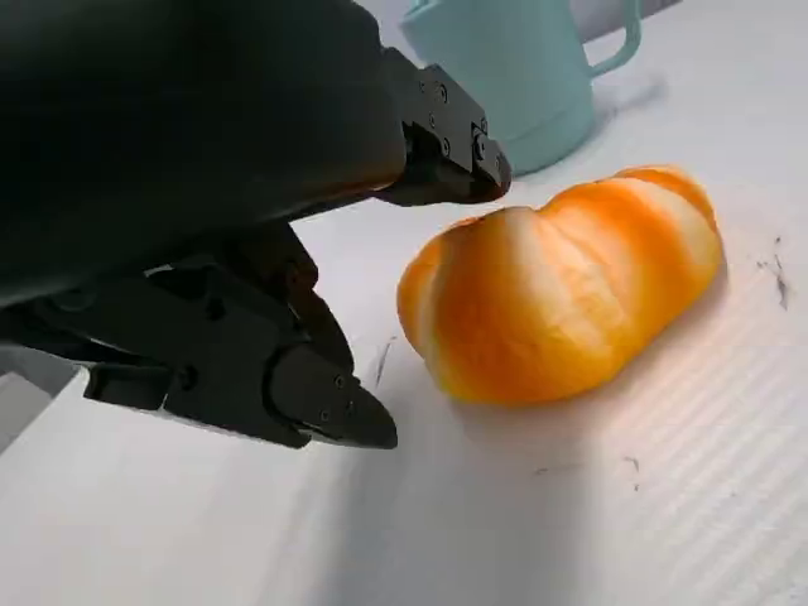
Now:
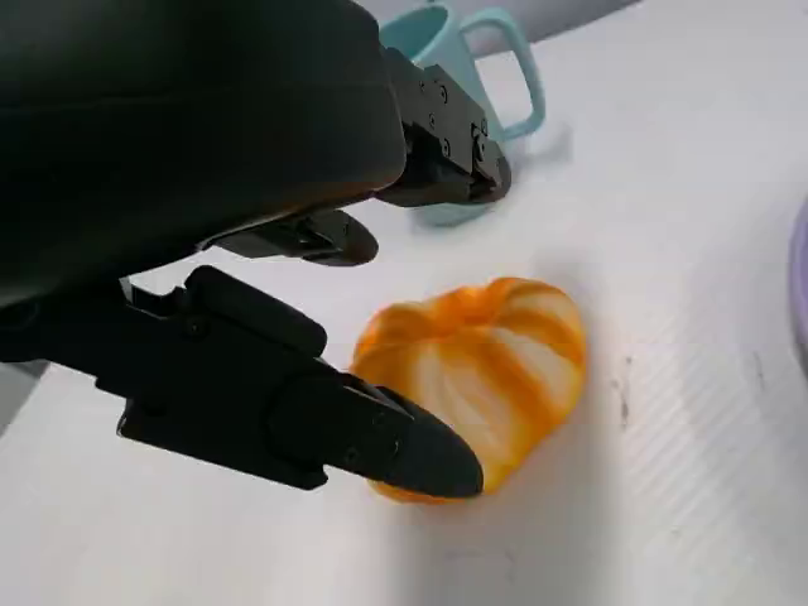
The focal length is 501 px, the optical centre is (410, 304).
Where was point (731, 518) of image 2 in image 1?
out of view
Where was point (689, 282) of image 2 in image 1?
out of view
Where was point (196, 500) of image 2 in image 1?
[226, 450]
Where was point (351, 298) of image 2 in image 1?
[417, 251]
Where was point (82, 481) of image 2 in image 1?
[108, 448]
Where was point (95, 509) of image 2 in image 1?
[115, 472]
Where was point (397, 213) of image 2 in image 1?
hidden
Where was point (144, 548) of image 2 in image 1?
[161, 503]
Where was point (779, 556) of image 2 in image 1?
out of view
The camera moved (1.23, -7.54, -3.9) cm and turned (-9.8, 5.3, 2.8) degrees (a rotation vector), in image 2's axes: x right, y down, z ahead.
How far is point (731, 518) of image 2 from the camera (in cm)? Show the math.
Same point in image 1: out of view, so can't triangulate
Depth ≈ 15.1 cm
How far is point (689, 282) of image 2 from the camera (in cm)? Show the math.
Same point in image 1: out of view, so can't triangulate
Depth ≈ 20.7 cm
